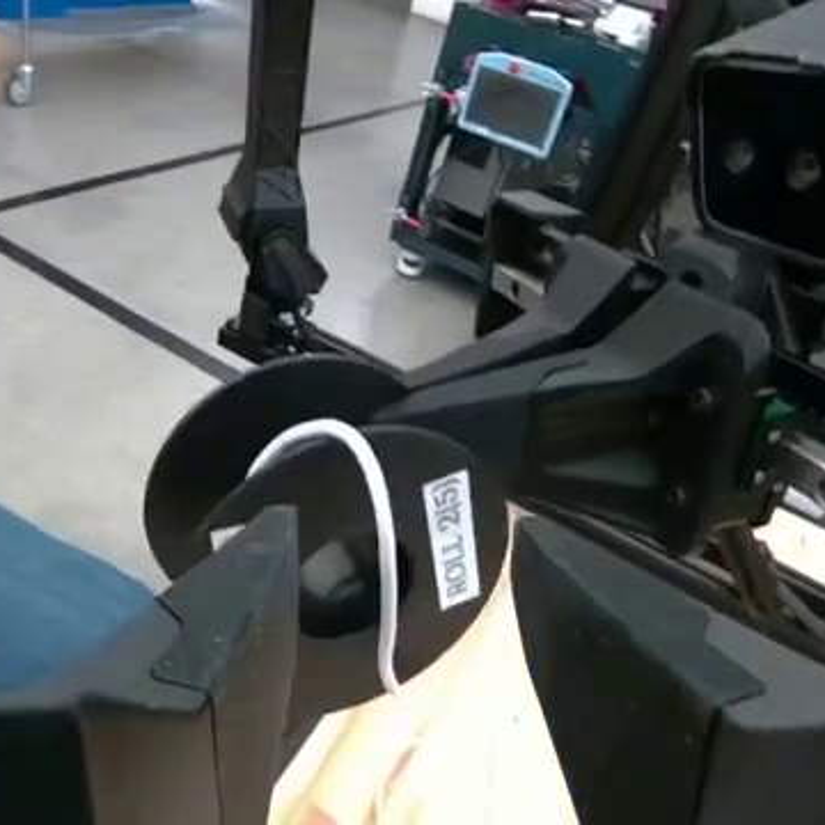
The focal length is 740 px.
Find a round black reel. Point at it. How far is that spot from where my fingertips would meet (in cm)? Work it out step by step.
Where the fingertips would meet: at (412, 542), depth ≈ 10.9 cm
Round black reel: at (303, 388), depth ≈ 15.1 cm
Forward = object depth − fingertip depth = 15.1 − 10.9 = 4.2 cm
Right of the fingertips ≈ -1.8 cm
Down from the fingertips ≈ -2.4 cm
Total distance = √(forward² + right² + down²) = √(4.2² + (-1.8)² + (-2.4)²) = 5.2 cm
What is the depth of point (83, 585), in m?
0.56
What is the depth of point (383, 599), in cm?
13.7
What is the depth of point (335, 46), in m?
4.96
